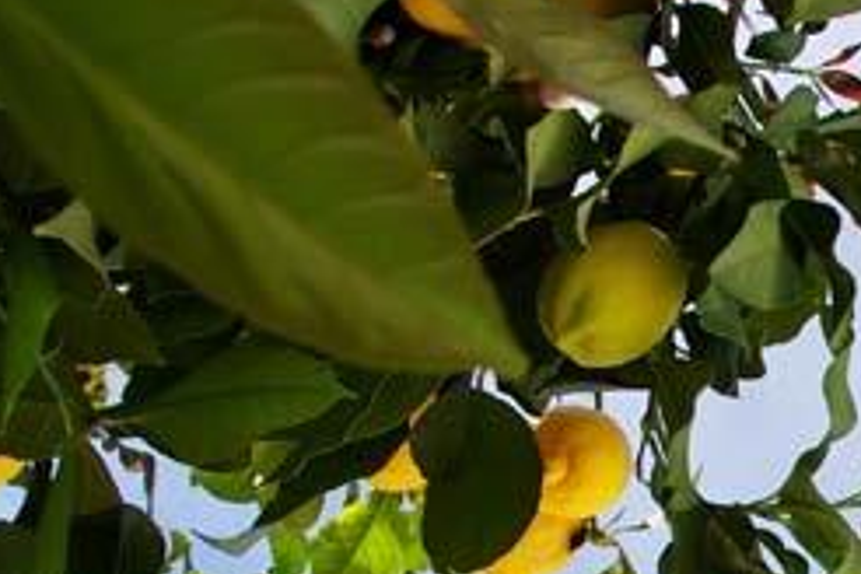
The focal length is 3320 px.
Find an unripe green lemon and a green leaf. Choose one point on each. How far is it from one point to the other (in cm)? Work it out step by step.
Unripe green lemon: pixel (614, 295), depth ≈ 137.0 cm
Green leaf: pixel (530, 19), depth ≈ 85.5 cm
Offset in the image plane ≈ 2.9 cm
Depth offset = 137.0 - 85.5 = 51.5 cm
Total distance = √(offset in the image plane² + depth offset²) = √(2.9² + 51.5²) = 51.6 cm
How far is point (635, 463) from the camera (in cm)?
160.8
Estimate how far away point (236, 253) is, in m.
0.795
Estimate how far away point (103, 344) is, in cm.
126.2
